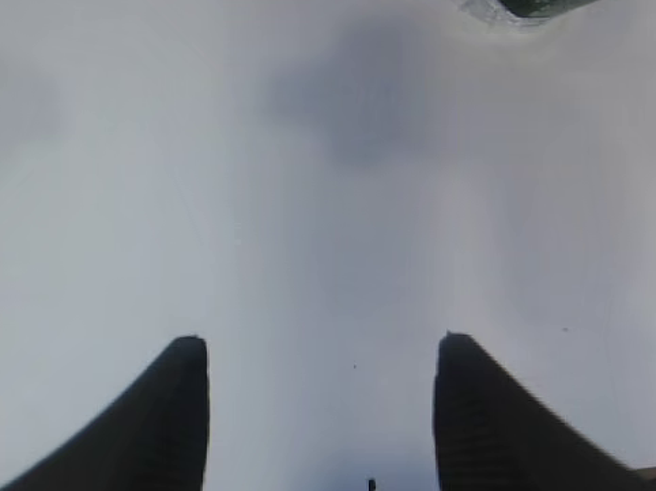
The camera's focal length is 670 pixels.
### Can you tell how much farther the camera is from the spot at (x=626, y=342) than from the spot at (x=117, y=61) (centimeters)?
6.3

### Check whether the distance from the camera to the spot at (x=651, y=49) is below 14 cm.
no

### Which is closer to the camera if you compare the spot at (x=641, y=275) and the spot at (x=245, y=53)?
spot at (x=245, y=53)

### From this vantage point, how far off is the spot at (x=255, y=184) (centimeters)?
28.6

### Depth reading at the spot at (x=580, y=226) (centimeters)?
32.1

